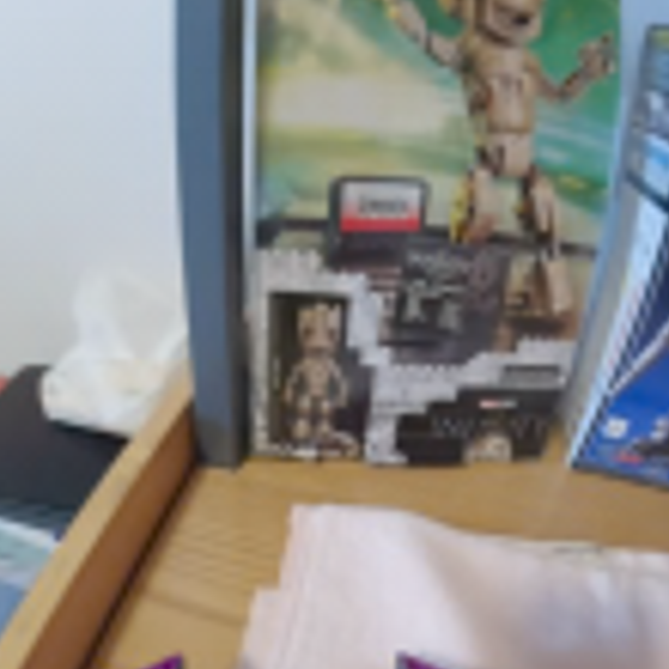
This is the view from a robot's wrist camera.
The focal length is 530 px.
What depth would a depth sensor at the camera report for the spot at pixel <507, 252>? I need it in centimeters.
27.6
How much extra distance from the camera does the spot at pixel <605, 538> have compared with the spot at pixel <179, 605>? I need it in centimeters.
5.6
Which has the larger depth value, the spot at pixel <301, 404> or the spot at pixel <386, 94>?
spot at pixel <301, 404>
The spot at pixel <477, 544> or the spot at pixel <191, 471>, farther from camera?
spot at pixel <191, 471>
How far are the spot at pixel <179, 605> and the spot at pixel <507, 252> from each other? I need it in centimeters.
25.0
